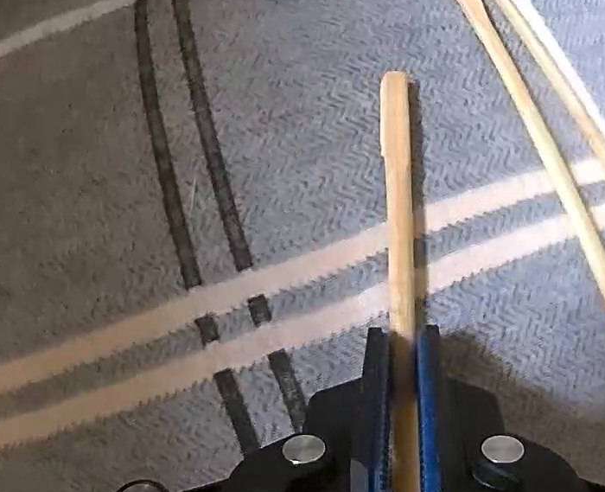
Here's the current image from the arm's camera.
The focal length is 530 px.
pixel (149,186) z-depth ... 14.7 cm.
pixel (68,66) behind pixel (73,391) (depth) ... 3.1 cm.
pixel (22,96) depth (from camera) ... 16.1 cm.
